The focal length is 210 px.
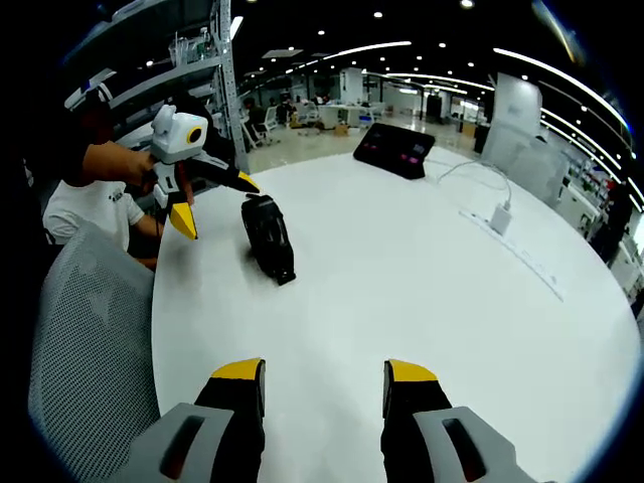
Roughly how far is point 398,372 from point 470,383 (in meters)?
0.142

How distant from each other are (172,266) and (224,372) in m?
0.304

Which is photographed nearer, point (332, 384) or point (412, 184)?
point (332, 384)

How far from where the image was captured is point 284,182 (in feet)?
1.606

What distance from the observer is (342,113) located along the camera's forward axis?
380.5 centimetres

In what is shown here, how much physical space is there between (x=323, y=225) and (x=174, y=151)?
0.248 meters

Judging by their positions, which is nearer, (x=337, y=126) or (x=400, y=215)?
(x=400, y=215)

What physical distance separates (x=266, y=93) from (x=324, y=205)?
573.3 cm

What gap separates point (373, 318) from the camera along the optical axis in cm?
21.3

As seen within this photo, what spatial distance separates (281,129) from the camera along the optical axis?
434.8 centimetres

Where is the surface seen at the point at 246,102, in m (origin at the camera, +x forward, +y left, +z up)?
(4.053, 1.943, 3.853)

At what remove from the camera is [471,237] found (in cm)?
29.4

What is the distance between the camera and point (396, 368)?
8.9 centimetres

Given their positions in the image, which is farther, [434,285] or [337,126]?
[337,126]

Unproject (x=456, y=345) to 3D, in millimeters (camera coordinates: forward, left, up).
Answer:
(177, -138, -93)

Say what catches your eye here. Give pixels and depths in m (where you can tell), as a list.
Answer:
- tape measure (267, 234): 0.251 m
- grey mesh chair (86, 343)

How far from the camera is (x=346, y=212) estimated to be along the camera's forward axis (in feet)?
1.189

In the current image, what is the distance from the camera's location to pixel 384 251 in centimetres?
28.3
